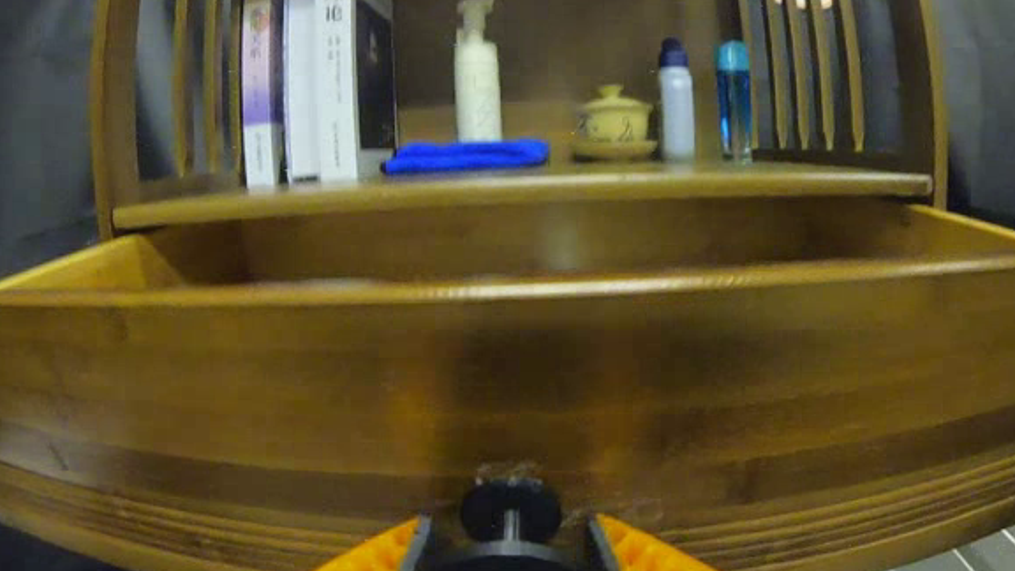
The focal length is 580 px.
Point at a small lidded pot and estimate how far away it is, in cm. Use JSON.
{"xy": [612, 126], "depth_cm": 51.0}
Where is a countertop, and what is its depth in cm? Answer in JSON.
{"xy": [772, 182], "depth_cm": 29.1}
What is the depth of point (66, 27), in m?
0.688
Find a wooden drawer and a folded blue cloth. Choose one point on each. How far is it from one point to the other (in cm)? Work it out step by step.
Wooden drawer: at (527, 374), depth: about 14.1 cm
Folded blue cloth: at (466, 157), depth: about 48.5 cm
Offset across the image: about 15.4 cm
Depth offset = 48.5 - 14.1 = 34.4 cm
Total distance = sqrt(offset across the image^2 + depth offset^2) = sqrt(15.4^2 + 34.4^2) = 37.7 cm
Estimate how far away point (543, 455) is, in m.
0.148
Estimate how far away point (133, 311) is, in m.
0.139
